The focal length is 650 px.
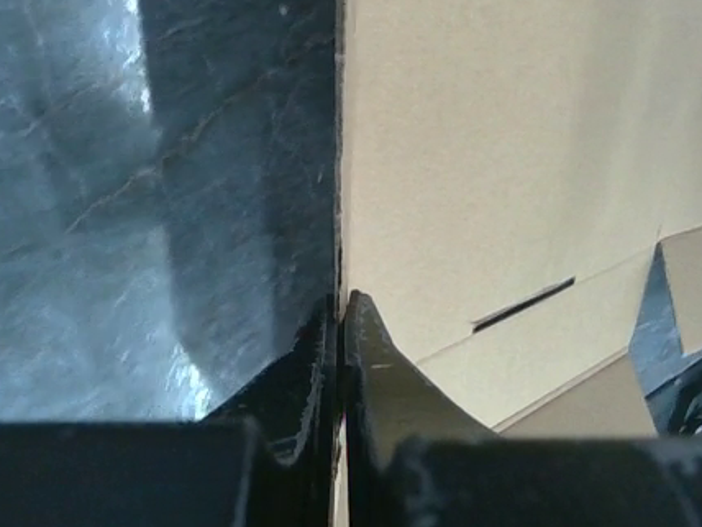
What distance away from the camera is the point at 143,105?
0.437 ft

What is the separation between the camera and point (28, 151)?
12.5cm

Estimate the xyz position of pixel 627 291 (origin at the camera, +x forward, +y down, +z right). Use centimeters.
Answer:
(30.5, 1.3, 13.1)

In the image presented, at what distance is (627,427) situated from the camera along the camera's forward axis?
13.69 inches

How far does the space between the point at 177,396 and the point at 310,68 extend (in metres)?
0.096

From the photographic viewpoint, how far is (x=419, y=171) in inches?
7.35

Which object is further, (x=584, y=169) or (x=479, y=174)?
(x=584, y=169)

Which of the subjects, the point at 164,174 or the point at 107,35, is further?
the point at 164,174

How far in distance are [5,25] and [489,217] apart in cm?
15.3

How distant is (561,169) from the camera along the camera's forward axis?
0.227 m

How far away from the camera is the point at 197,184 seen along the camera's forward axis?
0.492 feet

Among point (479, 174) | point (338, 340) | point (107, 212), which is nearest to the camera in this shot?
point (338, 340)

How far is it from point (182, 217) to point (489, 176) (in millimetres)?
102

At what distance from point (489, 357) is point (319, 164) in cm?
12.9

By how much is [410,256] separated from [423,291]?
17 mm

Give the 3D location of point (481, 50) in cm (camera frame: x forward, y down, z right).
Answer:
(17.7, -6.0, 3.7)

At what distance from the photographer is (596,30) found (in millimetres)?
201

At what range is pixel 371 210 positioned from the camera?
18.4cm

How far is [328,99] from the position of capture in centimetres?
15.9

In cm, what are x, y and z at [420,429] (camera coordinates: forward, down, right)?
(7.5, 1.9, 0.8)

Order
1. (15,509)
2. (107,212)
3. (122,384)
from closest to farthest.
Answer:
1. (15,509)
2. (107,212)
3. (122,384)

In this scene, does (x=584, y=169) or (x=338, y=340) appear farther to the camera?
(x=584, y=169)

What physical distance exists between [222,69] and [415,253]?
90 millimetres
